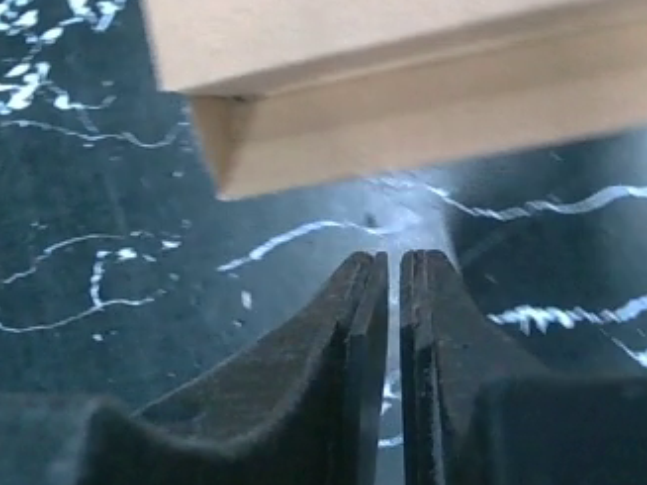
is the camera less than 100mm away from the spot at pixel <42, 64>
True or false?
false
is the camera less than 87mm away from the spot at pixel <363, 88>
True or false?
false
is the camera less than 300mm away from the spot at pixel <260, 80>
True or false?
true
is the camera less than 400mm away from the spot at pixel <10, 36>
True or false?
true
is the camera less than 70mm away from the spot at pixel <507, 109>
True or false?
false
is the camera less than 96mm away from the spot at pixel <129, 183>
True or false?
false
